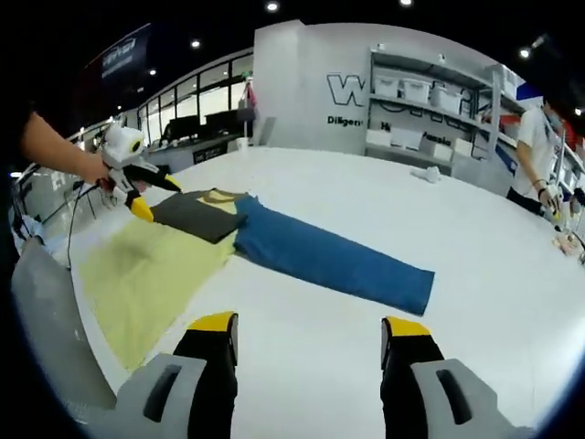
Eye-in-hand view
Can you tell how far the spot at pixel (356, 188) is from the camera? 53cm
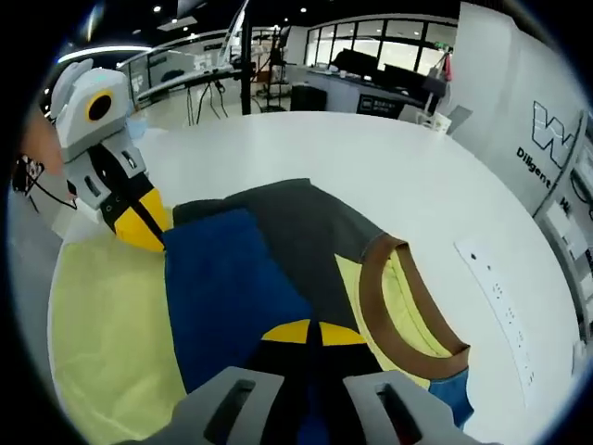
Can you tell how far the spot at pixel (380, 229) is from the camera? 18cm
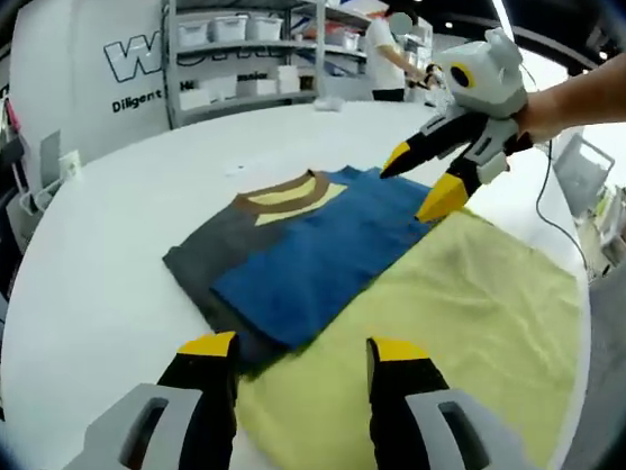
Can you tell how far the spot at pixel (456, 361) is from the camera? 13cm
